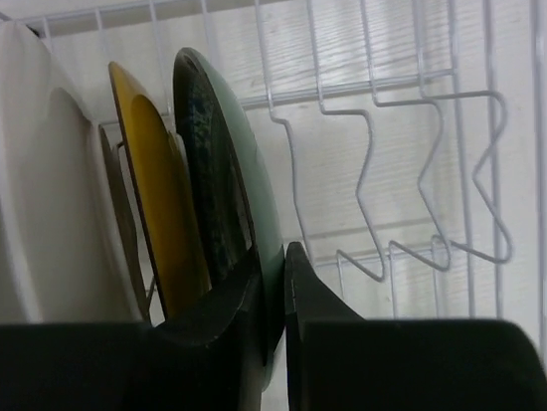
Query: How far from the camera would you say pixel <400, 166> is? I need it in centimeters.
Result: Around 25.5 centimeters.
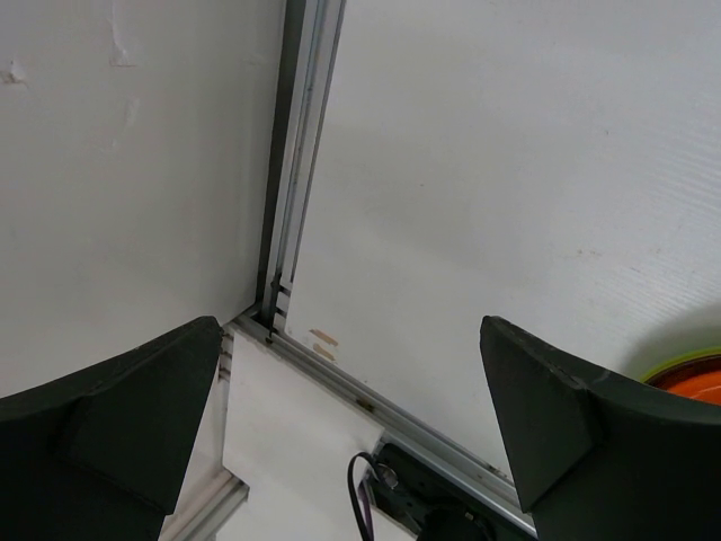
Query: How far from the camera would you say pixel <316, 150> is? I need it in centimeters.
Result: Around 34.3 centimeters.
